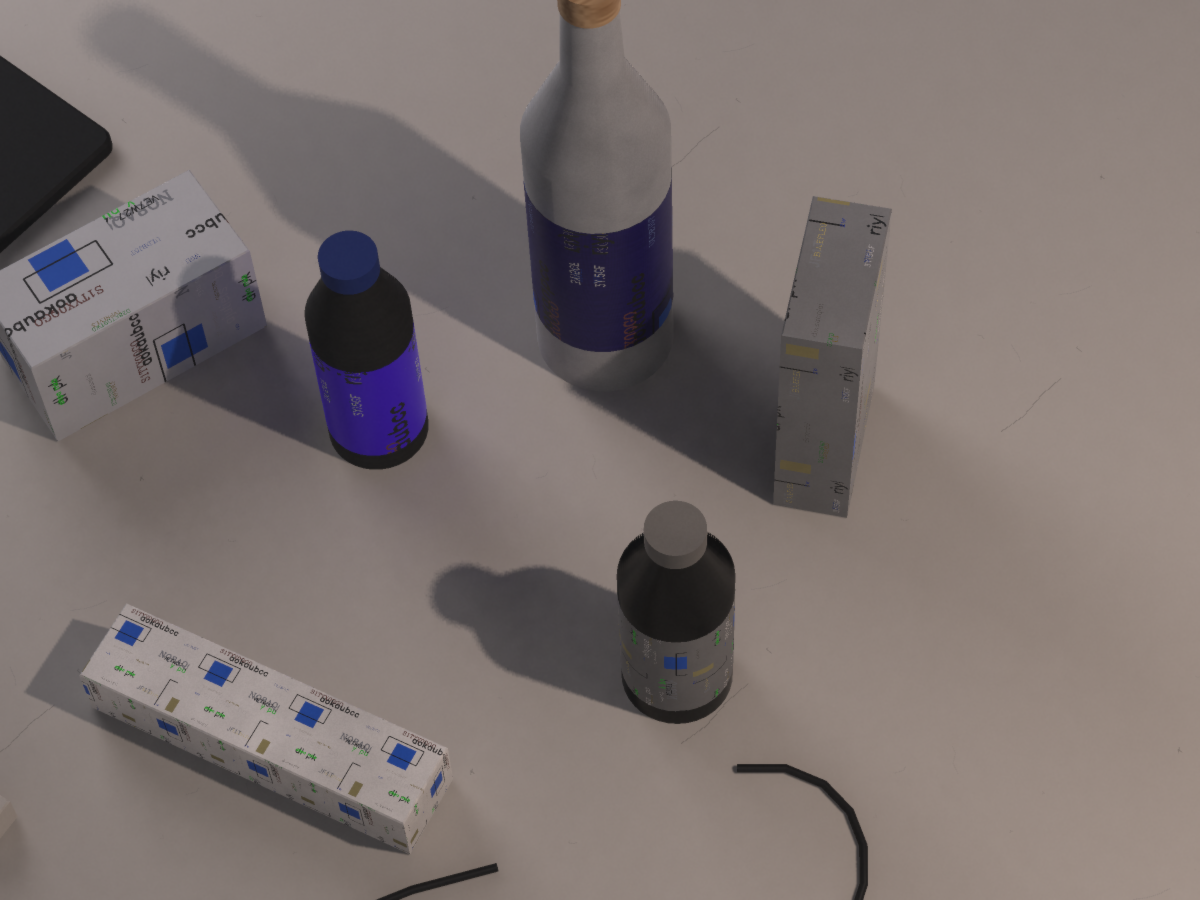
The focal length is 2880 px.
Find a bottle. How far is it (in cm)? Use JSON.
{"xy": [365, 355], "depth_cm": 146.2}
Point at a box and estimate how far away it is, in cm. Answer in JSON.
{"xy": [830, 355], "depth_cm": 140.3}
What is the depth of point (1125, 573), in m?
1.513
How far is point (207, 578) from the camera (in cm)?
152.8
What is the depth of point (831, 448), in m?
1.477
